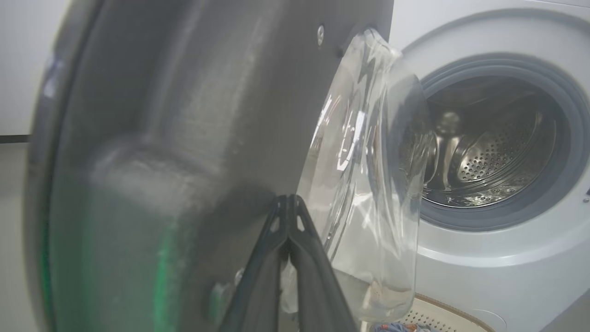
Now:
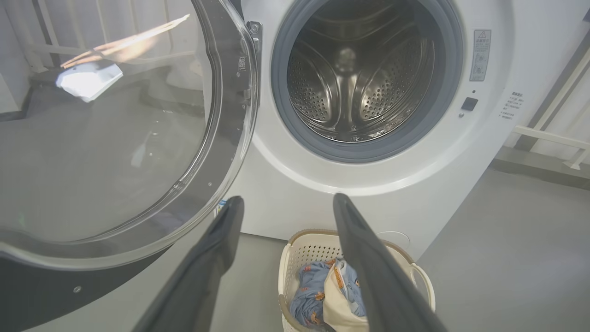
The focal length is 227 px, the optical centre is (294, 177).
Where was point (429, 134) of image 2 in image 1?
[547, 213]
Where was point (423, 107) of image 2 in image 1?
[541, 184]
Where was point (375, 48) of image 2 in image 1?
[482, 114]
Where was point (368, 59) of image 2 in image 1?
[473, 123]
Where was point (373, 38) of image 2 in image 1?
[481, 104]
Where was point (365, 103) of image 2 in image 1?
[465, 165]
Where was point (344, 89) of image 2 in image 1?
[443, 149]
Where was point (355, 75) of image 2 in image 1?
[456, 138]
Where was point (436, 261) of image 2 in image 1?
out of view
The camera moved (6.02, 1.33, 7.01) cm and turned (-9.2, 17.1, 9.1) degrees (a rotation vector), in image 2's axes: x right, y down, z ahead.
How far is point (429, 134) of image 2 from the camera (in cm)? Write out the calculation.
In image 1: (547, 213)
Lens distortion: too large to triangulate
Estimated depth ≈ 44.7 cm
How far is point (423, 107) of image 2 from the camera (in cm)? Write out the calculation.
In image 1: (541, 184)
Lens distortion: too large to triangulate
Estimated depth ≈ 43.1 cm
